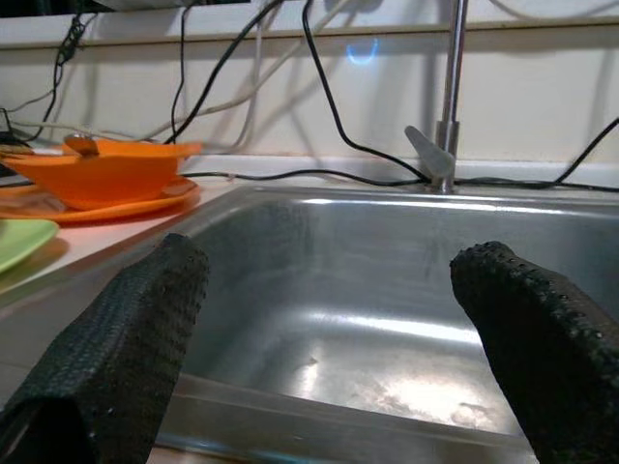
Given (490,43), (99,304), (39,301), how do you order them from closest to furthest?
(99,304), (39,301), (490,43)

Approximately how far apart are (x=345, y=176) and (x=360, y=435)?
0.469 m

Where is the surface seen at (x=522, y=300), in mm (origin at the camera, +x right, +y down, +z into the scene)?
(41, 14, 75)

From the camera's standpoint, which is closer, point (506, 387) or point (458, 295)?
point (506, 387)

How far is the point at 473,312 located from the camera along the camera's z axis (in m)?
0.096

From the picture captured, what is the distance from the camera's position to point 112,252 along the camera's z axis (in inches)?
11.50

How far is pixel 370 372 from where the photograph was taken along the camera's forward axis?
1.485 feet

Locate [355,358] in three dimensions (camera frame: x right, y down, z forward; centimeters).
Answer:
(5.4, 15.7, 47.4)

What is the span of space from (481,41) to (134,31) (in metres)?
0.481

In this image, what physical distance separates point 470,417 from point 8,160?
511 millimetres

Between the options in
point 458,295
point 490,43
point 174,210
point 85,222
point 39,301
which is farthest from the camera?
point 490,43

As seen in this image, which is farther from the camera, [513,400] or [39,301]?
[39,301]

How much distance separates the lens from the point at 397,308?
1.667ft

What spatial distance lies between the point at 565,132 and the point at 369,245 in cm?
29.5

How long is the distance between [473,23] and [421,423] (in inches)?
19.44

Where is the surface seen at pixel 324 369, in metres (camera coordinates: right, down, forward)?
(0.016, 0.165, 0.458)

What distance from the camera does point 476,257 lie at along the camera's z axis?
0.093 meters

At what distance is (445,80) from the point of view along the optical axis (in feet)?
1.544

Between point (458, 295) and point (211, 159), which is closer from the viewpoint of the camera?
point (458, 295)

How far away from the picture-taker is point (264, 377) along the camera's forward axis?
443mm

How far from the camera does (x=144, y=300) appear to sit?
0.225 ft

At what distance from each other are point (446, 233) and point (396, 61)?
24.2 centimetres

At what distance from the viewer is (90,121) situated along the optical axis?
661mm
